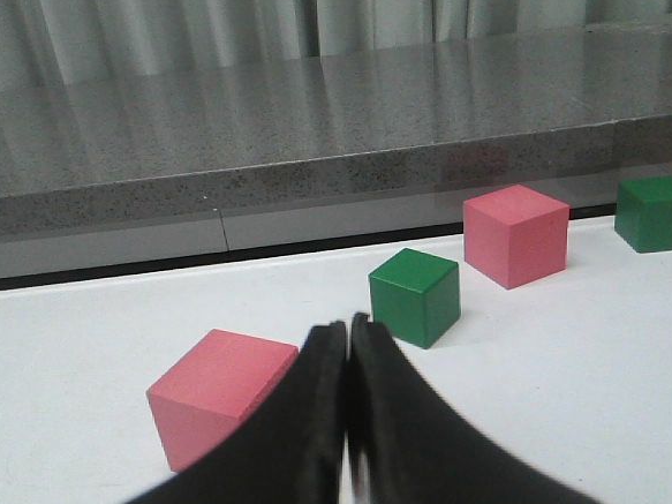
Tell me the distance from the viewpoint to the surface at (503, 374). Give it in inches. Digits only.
14.8
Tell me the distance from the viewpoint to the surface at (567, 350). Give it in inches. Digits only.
15.4
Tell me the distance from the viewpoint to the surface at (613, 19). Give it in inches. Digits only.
43.6
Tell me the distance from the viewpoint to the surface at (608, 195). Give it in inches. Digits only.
21.4
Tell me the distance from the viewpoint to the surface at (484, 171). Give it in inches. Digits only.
20.6
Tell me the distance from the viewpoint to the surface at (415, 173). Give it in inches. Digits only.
20.6
